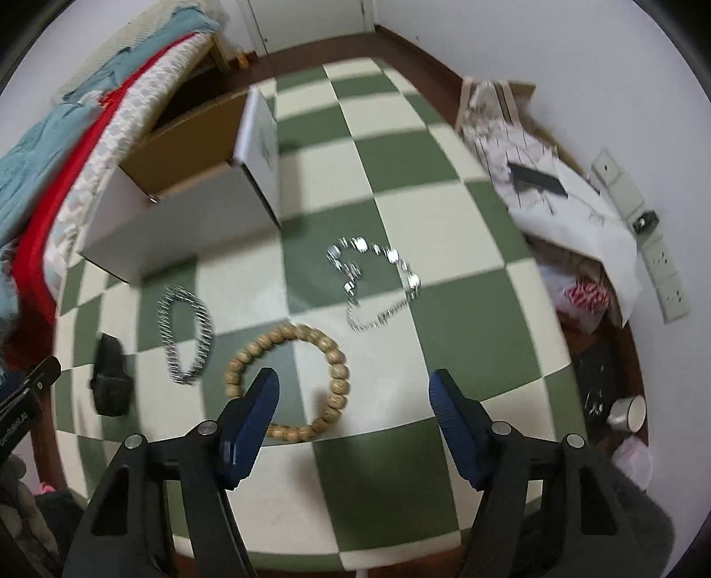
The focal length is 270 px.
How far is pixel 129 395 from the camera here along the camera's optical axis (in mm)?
164

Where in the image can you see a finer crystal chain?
(378, 284)

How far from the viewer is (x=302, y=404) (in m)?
0.153

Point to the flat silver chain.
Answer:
(186, 331)

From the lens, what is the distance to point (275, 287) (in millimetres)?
181

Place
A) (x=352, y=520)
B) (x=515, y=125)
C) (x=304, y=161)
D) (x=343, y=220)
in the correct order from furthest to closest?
(x=515, y=125), (x=304, y=161), (x=343, y=220), (x=352, y=520)

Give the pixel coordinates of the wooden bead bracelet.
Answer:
[289, 382]

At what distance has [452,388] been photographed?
9.6 cm

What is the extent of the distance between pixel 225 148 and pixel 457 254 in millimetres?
238

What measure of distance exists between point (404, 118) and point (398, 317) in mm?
205

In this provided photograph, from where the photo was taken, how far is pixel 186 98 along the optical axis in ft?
4.170

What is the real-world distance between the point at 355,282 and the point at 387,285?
0.068 ft

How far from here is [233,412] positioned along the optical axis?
0.267 feet

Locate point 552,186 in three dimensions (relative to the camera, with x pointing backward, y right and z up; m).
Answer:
(-0.455, 0.447, 0.259)

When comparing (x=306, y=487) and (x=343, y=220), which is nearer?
(x=306, y=487)

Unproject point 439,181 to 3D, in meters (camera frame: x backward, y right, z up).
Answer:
(-0.196, 0.068, 0.096)

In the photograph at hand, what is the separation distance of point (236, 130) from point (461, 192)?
0.213m

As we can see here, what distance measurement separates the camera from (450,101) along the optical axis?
0.890 metres

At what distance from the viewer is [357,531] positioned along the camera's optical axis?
12.2cm

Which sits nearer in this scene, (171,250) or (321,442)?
(321,442)
